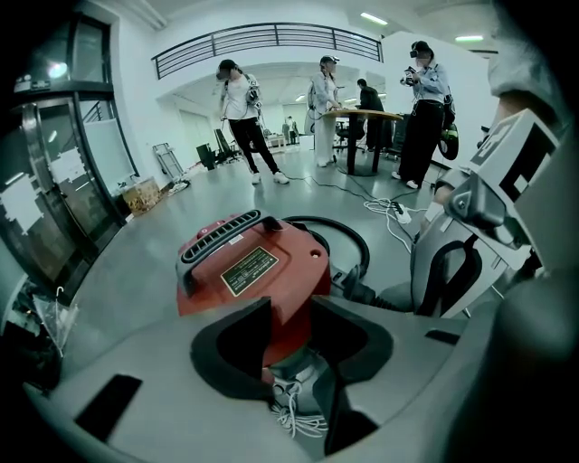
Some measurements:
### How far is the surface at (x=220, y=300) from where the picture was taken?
127 millimetres

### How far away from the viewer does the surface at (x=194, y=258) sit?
126 millimetres

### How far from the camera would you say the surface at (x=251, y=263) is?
163 millimetres

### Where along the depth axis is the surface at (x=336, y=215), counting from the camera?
966 millimetres

